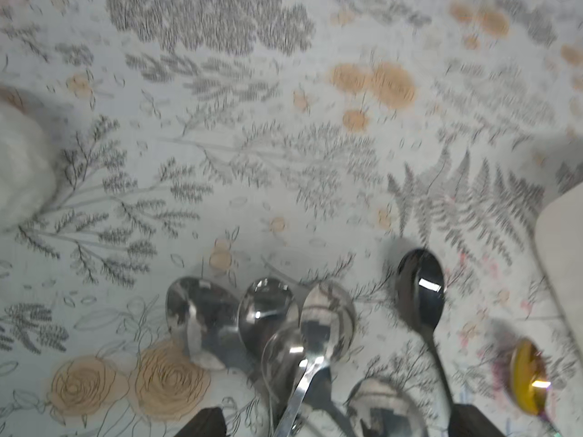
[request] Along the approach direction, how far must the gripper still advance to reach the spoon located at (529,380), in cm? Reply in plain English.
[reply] The axial distance from the jaws to the spoon located at (529,380) is 7.9 cm.
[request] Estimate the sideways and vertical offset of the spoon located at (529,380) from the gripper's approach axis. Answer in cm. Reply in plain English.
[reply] The in-plane displacement from the gripper axis to the spoon located at (529,380) amounts to 12.8 cm right and 7.6 cm down.
